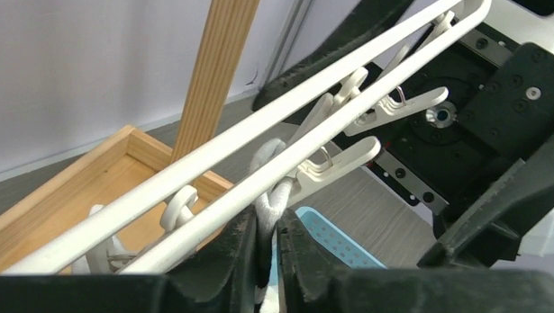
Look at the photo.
In the real scene, point (485, 25) and point (210, 214) are separated by one hundred eighty-four millimetres, point to point.
The vector from point (322, 9) to point (343, 177) has a length of three hundred fifty-one millimetres.
Point (258, 25) is at a depth of seven hundred eighty-two millimetres.
Measured from the camera, point (485, 25) sits behind point (239, 250) by one hundred nine millimetres.
In the comparison between point (322, 9) and point (210, 214), the closer to the camera is point (210, 214).
